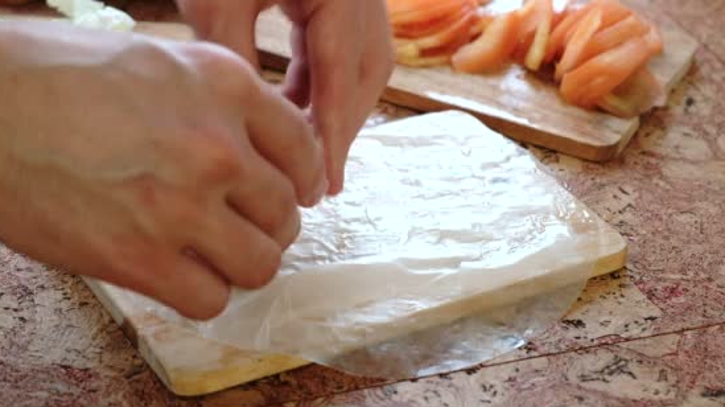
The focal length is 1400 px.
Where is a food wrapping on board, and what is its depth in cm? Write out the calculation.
Position in the image: (419, 259)
Edge pixels: (201, 334), (577, 204)
Size in pixels = √((577 − 201)² + (334 − 204)²) = 398 px
True size ≈ 19.0 cm
Distance = focal length × true size / size in pixels = 1400 × 19.0 / 398 = 66.8 cm
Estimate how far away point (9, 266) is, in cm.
66.8
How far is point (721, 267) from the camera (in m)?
0.70
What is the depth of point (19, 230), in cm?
51.8
